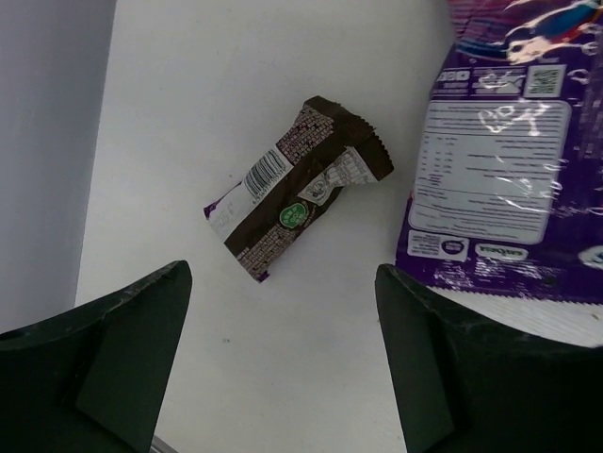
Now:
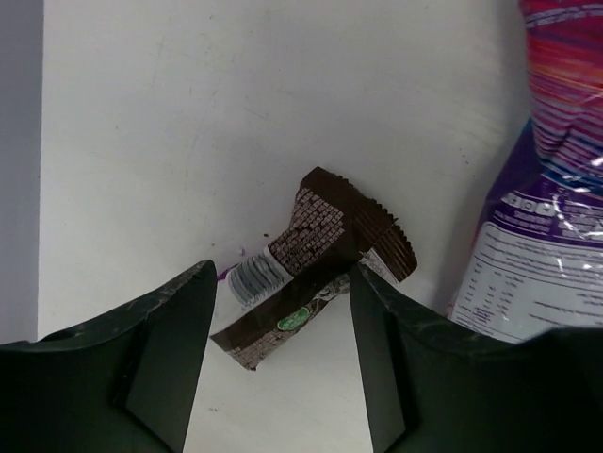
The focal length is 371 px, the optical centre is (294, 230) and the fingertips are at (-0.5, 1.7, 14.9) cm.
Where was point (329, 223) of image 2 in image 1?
[322, 125]
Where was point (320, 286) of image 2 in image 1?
[313, 173]
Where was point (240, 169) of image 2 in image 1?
[256, 107]
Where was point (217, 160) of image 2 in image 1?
[236, 104]
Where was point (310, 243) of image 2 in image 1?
[307, 138]
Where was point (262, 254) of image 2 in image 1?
[270, 150]
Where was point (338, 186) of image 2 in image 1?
[332, 107]
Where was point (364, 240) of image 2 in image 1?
[348, 139]
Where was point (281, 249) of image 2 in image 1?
[285, 143]
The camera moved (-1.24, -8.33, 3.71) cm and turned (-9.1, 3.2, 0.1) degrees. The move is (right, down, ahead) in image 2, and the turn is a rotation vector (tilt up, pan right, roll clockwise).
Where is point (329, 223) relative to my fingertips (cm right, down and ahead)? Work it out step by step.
Same point in image 1: (322, 125)
Lens distortion: small
With the camera's turn undone = (322, 125) rotated by (9.1, -3.2, -0.1) degrees = (302, 58)
Shift in y = 58 - 223 = -165 px
Pixels from centre = 58 - 230 = -172 px
Depth = (focal length · move down - pixels from centre · move ahead) / shift = (371 · (-8.33) - (-172) · 3.71) / (-165) = (-3090.43 - (-638.12)) / (-165) = -2452.31 / (-165) = 14.9 cm
Right of the camera = (x - centre x) · depth / focal length = (329 - 294) · 14.9 / 371 = 1.4 cm
Down from the camera = (y - centre y) · depth / focal length = (223 - 230) · 14.9 / 371 = -0.3 cm
Offset = (right, down, depth) - fingertips = (1.4, -0.3, 14.9) - (-0.5, 1.7, 14.9) = (1.9, -2.0, 0.0) cm
Between the fingers? maybe
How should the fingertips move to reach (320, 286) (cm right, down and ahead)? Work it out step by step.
Same point in image 1: (313, 173)
Lens distortion: small
With the camera's turn undone = (313, 173) rotated by (9.1, -3.2, -0.1) degrees = (292, 111)
Shift in y = 111 - 286 = -175 px
Pixels from centre = 111 - 230 = -119 px
Depth = (focal length · move down - pixels from centre · move ahead) / shift = (371 · (-8.33) - (-119) · 3.71) / (-175) = (-3090.43 - (-441.49)) / (-175) = -2648.94 / (-175) = 15.1 cm
Right of the camera = (x - centre x) · depth / focal length = (320 - 294) · 15.1 / 371 = 1.1 cm
Down from the camera = (y - centre y) · depth / focal length = (286 - 230) · 15.1 / 371 = 2.3 cm
Offset = (right, down, depth) - fingertips = (1.1, 2.3, 15.1) - (-0.5, 1.7, 14.9) = (1.6, 0.6, 0.2) cm
Between the fingers? yes
